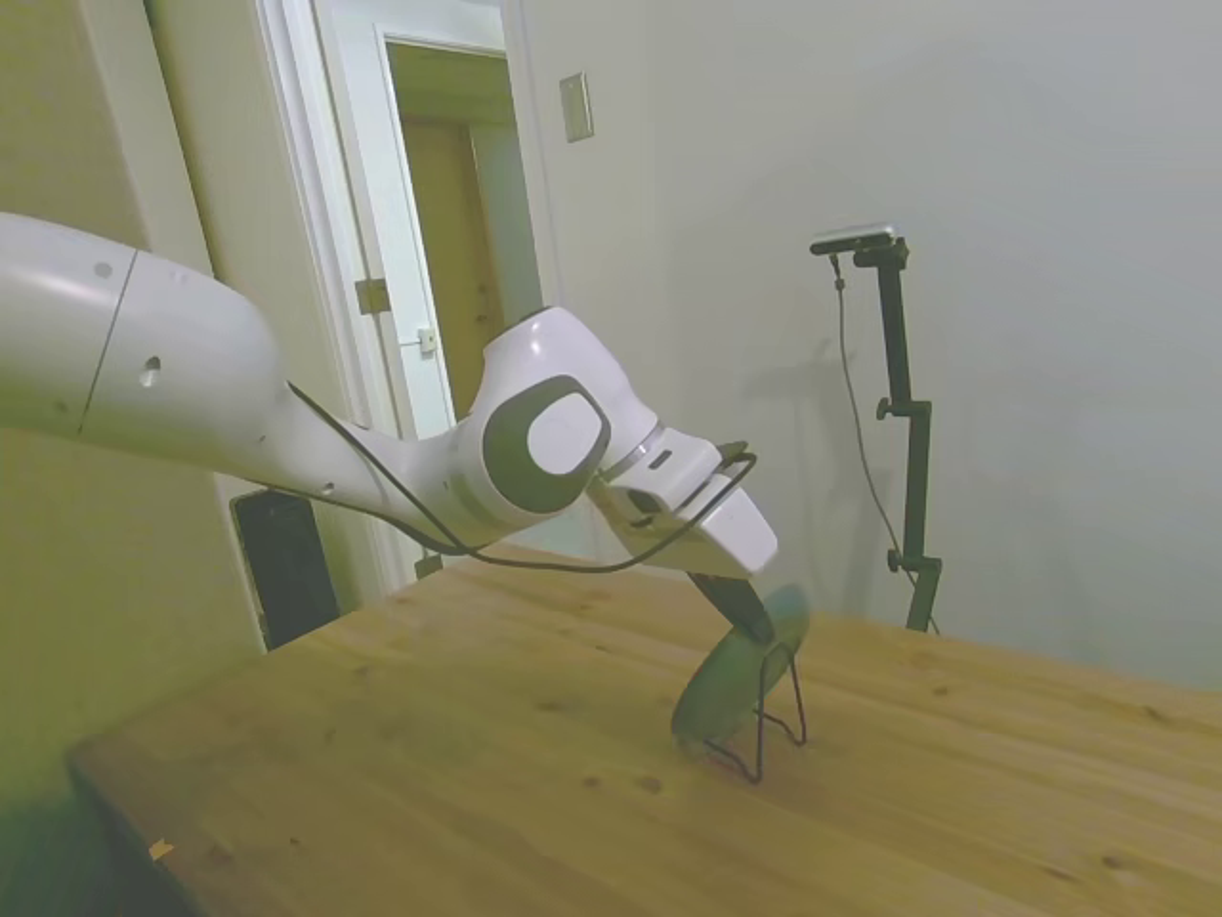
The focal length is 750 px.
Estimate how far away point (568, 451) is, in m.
0.522
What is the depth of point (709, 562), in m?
0.598
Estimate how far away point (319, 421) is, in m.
0.539
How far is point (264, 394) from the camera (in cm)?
42.8
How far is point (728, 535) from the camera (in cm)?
55.0
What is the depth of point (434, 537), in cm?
59.1
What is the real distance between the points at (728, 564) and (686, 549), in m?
0.051
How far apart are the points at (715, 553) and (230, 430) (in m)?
0.344
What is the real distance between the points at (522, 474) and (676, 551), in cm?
18.7
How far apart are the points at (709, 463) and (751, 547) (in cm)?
6.9
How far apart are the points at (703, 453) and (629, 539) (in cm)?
17.2
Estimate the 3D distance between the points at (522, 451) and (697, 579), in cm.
24.0
